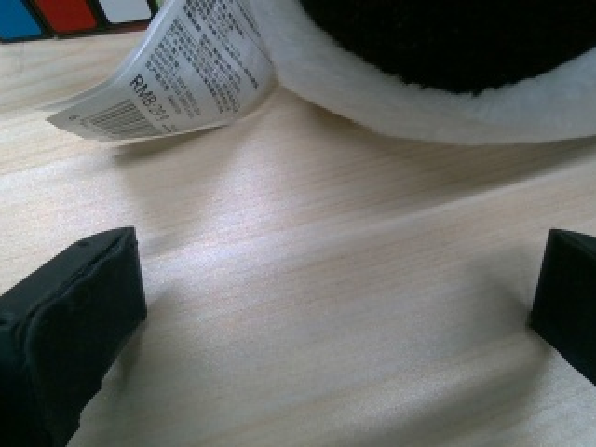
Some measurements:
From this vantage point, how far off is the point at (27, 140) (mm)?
122mm.

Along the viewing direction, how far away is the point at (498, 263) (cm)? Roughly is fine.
Roughly 11cm.

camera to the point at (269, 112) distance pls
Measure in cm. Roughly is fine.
13cm from the camera.

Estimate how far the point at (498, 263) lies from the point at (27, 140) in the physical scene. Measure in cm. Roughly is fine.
14cm

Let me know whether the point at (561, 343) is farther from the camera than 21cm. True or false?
False

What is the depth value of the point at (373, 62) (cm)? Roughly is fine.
The depth is 7cm.

